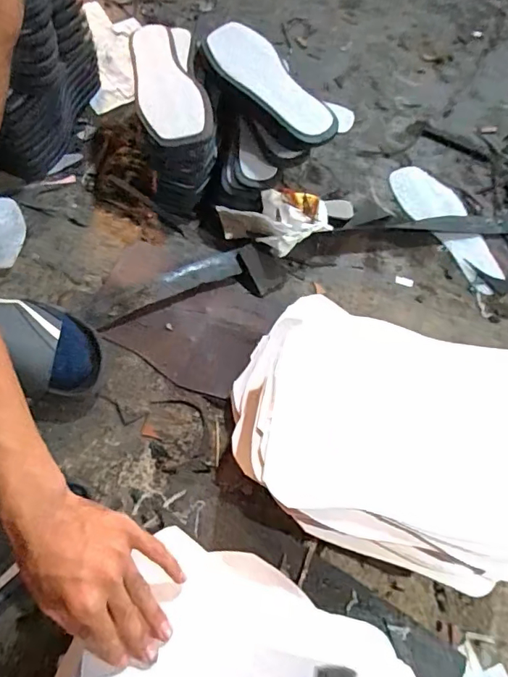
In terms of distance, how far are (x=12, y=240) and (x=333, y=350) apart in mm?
441

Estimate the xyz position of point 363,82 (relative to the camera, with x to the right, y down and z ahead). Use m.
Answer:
(0.197, -0.464, 0.840)

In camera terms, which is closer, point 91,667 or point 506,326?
point 91,667

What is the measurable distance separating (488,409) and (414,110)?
1.852ft

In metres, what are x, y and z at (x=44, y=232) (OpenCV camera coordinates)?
(-0.292, -0.148, 0.640)

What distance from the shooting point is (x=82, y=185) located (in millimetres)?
726

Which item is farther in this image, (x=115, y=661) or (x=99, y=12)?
(x=99, y=12)

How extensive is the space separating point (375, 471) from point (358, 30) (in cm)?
83.1

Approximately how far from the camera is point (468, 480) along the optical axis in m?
0.484

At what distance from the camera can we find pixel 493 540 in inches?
18.43

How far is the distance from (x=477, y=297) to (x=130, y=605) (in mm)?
590

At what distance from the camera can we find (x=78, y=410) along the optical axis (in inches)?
21.77

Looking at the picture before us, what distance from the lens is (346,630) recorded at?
0.474 metres

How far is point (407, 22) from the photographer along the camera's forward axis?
0.889 meters

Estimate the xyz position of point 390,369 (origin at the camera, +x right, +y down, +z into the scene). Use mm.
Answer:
(141, 30, 517)

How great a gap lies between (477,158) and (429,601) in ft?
2.148

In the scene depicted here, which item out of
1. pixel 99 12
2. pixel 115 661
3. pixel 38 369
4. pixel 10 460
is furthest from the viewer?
pixel 99 12

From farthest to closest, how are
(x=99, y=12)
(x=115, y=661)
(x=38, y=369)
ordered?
(x=99, y=12), (x=38, y=369), (x=115, y=661)

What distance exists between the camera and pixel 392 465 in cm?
48.3

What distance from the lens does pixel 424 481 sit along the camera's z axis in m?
0.480

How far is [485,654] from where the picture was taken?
1.697 ft

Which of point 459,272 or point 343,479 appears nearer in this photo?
point 343,479

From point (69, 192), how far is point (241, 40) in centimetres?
34.6
